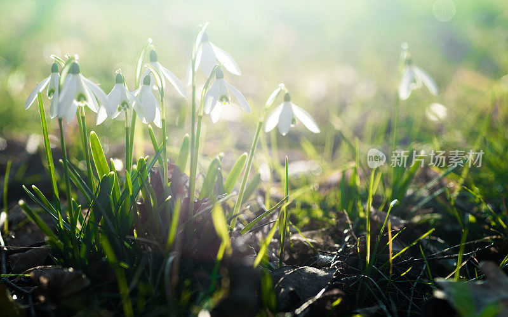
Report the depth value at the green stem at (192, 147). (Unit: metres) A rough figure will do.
0.28
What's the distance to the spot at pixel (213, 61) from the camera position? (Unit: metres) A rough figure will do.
0.27
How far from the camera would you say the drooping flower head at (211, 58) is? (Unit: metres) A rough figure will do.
0.27
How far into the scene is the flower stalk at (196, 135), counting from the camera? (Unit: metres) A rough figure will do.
0.28
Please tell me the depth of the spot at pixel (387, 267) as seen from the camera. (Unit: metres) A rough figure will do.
0.31
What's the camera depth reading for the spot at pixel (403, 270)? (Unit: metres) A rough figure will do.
0.31
